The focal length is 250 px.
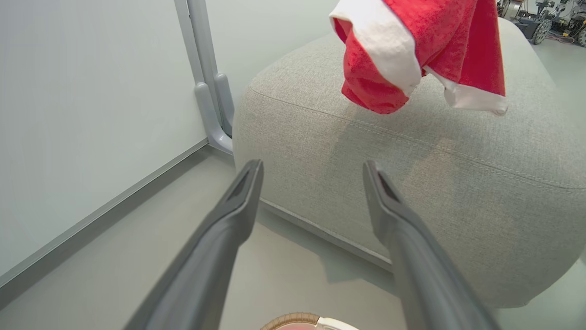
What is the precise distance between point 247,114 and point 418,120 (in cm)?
25.4

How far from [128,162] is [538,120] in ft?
2.282

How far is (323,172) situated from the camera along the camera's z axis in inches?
14.21

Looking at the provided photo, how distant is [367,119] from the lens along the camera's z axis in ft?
1.076

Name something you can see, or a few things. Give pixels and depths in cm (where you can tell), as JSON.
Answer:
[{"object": "metal post", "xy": [207, 91], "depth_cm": 62.2}, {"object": "hanging garment", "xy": [413, 40]}, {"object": "seat", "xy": [438, 183], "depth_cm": 29.1}]

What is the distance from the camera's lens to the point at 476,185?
0.901 ft

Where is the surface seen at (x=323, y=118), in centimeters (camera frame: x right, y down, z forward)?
(4.4, -6.6, 34.7)

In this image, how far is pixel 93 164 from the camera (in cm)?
47.2

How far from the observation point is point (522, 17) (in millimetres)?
1737

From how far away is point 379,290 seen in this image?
460 millimetres

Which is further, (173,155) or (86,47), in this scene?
(173,155)

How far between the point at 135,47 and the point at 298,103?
1.106 ft

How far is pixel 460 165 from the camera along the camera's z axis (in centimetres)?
28.1

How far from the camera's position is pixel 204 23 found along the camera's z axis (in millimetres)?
557

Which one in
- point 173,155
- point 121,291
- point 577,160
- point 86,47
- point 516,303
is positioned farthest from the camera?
point 173,155

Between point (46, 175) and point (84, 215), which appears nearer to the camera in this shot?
point (46, 175)

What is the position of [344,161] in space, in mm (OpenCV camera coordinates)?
(71, -5, 339)

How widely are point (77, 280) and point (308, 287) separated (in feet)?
1.380
